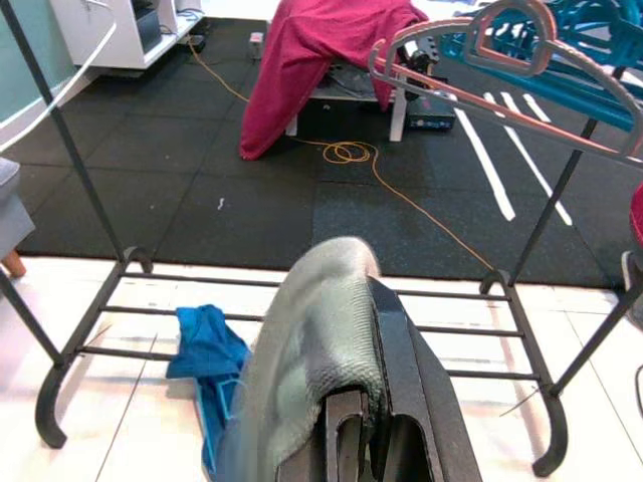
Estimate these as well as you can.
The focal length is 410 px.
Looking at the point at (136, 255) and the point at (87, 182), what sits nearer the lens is the point at (87, 182).
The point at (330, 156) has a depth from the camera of 166 centimetres.
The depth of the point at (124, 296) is 111 centimetres.
